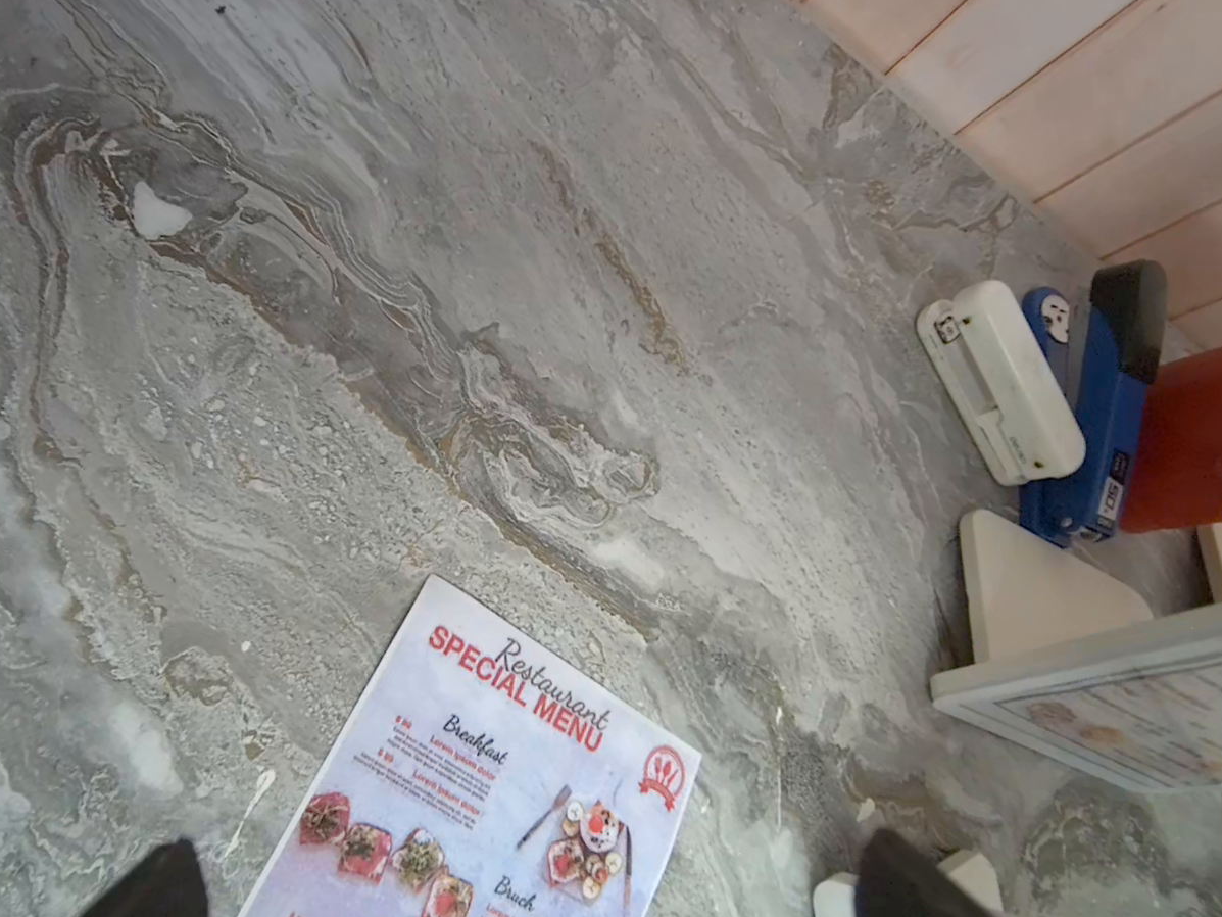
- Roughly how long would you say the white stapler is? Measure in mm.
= 102
